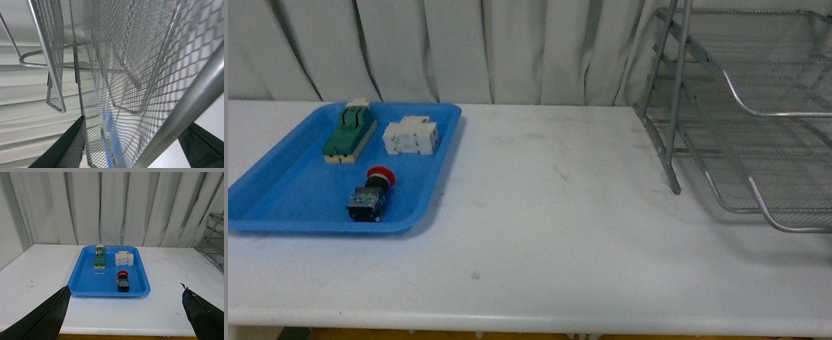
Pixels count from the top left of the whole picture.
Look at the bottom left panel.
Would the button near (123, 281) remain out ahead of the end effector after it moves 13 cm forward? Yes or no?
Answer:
Yes
